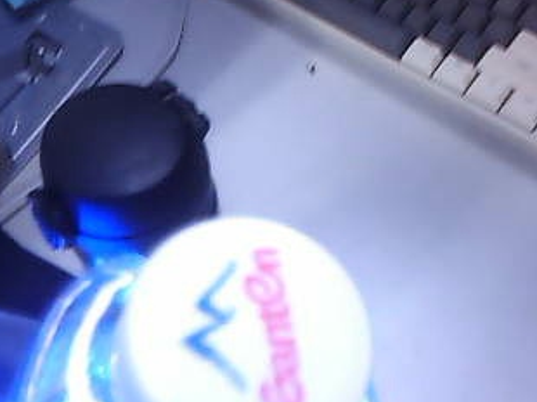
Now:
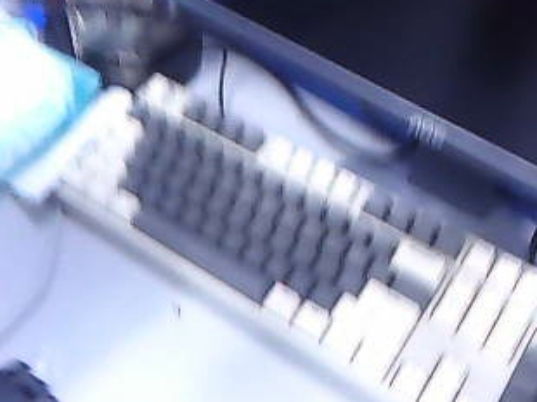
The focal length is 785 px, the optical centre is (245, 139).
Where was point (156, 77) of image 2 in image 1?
out of view
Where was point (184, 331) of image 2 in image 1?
[319, 91]
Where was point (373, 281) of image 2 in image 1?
[525, 31]
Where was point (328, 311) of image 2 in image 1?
[473, 63]
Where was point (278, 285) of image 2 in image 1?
[419, 38]
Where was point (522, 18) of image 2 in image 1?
out of view
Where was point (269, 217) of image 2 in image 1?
out of view
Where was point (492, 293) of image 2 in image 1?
out of view
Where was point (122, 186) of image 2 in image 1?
out of view
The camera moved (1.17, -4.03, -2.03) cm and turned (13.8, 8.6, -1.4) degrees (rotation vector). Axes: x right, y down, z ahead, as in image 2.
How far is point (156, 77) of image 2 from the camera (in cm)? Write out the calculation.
Match in image 1: out of view, so can't triangulate
Depth ≈ 70.8 cm
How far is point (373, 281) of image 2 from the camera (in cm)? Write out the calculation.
Match in image 1: (525, 31)
Lens distortion: small
Without the rotation = (525, 31) rotated by (-13.8, -8.6, 1.4) degrees = (397, 227)
Parallax in y = 227 − 281 = -54 px
Pixels from centre = 227 − 139 = 88 px
Depth = (focal length × move down − pixels from centre × move ahead) / parallax = (785 × (-4.03) − 88 × (-2.03)) / (-54) = (-3163.55 − (-178.64)) / (-54) = -2984.91 / (-54) = 55.3 cm
